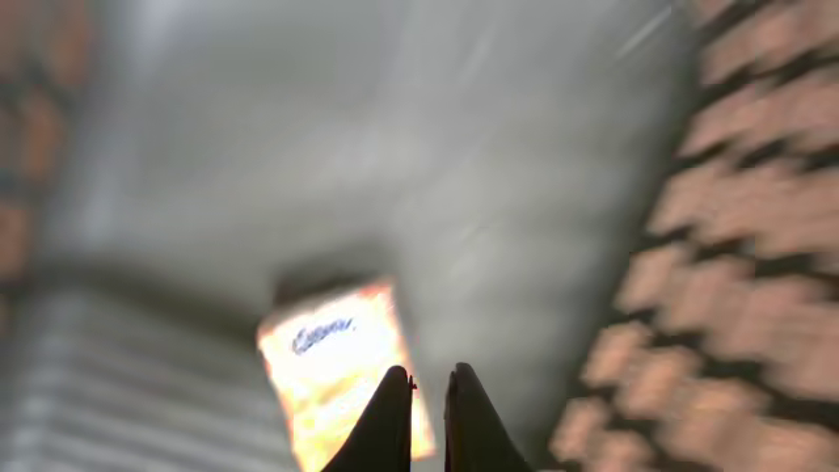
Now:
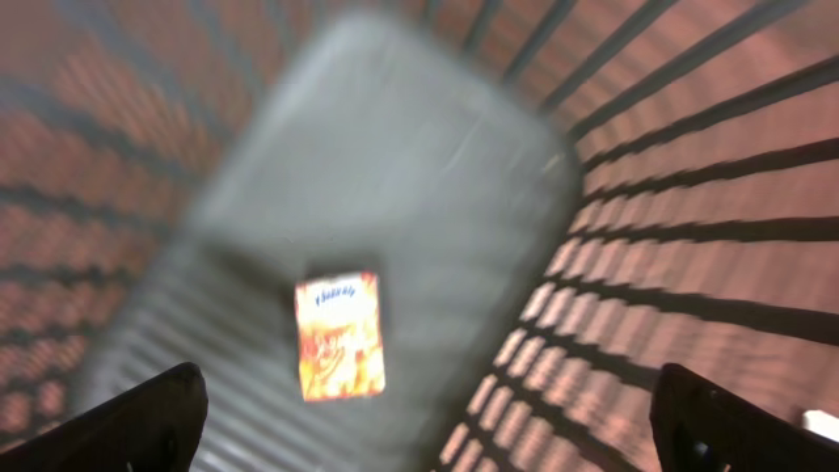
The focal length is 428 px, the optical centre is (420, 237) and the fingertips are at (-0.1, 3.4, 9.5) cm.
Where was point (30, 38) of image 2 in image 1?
out of view
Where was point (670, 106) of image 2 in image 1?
out of view
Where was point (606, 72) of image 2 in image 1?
out of view
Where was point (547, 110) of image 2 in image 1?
out of view
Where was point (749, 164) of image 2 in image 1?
out of view
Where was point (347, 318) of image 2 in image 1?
[351, 364]
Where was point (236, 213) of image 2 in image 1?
[132, 217]
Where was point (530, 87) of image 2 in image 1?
out of view
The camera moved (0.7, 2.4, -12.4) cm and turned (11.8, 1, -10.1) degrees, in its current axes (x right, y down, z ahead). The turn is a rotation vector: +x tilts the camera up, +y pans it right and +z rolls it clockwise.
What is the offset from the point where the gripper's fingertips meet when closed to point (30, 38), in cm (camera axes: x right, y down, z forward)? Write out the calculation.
Match in image 1: out of view, so can't triangulate
Depth ≈ 14.3 cm
Right of the camera ≈ -13.2 cm
Down from the camera ≈ -6.7 cm
Offset = (right, down, depth) - fingertips = (-13.2, -6.7, 14.3) - (-0.1, 3.4, 9.5) = (-13.1, -10.1, 4.8) cm
Is that point where the fingertips would close? no
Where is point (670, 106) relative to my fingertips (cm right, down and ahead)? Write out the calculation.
Match in image 1: out of view, so can't triangulate
Depth ≈ 22.6 cm
Right of the camera ≈ 13.4 cm
Down from the camera ≈ -7.0 cm
Offset = (right, down, depth) - fingertips = (13.4, -7.0, 22.6) - (-0.1, 3.4, 9.5) = (13.5, -10.4, 13.1) cm
Is that point where the fingertips would close? no
